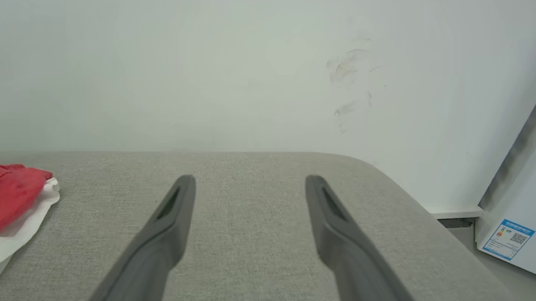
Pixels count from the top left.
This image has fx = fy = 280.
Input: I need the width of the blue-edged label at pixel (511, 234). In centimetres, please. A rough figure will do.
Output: 8 centimeters
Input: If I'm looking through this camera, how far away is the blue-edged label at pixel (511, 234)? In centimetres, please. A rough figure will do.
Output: 69 centimeters
